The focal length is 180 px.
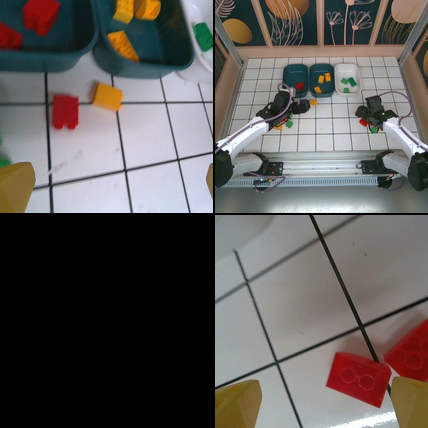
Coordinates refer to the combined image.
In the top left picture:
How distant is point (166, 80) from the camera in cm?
32.7

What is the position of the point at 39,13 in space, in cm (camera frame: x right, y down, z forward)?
(-8.7, -12.0, 23.2)

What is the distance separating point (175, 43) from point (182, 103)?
0.367ft

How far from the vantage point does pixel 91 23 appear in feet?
0.738

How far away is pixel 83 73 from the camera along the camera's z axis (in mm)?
267

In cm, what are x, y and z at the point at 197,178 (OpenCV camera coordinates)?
(15.5, 12.3, 28.6)

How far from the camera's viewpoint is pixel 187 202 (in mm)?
266

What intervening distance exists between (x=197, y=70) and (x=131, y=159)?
0.190 meters

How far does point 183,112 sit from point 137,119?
4.00 inches

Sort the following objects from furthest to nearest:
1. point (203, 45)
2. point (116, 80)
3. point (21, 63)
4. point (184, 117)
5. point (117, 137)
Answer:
point (203, 45), point (184, 117), point (116, 80), point (117, 137), point (21, 63)

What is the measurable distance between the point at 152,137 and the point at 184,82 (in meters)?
0.146

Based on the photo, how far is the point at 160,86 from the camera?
31.7 centimetres

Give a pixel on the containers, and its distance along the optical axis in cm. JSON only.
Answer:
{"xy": [30, 60], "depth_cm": 19.2}

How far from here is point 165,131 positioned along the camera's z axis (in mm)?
291

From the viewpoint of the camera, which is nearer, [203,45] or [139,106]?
[139,106]

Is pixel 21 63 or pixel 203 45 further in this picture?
pixel 203 45

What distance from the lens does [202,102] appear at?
0.347 m

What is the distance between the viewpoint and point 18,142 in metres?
0.210
